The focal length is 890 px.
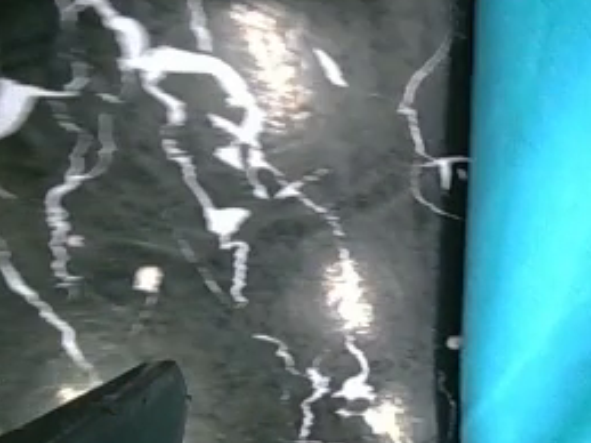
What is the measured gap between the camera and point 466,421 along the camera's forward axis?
23.8cm

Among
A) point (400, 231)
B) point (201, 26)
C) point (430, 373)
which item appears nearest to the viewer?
point (201, 26)

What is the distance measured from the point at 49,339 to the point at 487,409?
0.366ft

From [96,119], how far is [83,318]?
0.153 feet

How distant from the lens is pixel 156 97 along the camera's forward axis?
17.5 centimetres

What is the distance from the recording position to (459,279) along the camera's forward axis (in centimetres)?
22.9

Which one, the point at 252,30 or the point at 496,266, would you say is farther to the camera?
the point at 496,266

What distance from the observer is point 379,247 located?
0.214 metres

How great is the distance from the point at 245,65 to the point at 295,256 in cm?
5.0

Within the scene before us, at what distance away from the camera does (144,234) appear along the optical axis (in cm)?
19.1

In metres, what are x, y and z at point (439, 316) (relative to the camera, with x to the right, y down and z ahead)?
(0.038, 0.025, 0.235)

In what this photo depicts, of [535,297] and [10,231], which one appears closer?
[10,231]

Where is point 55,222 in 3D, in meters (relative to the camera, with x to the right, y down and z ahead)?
(-0.046, 0.000, 0.183)

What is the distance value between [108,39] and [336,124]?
49 millimetres

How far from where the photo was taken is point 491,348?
21.7 cm

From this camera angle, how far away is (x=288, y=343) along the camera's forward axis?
0.223 m

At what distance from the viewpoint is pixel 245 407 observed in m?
0.230

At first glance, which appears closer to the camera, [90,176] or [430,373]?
[90,176]

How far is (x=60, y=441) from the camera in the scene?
0.109m

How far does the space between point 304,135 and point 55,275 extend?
0.058 m

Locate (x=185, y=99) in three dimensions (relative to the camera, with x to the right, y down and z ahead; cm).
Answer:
(-2.0, -2.3, 17.7)

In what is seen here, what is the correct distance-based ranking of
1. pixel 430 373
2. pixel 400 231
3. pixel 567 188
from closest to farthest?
pixel 567 188
pixel 400 231
pixel 430 373

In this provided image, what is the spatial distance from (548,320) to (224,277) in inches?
3.17
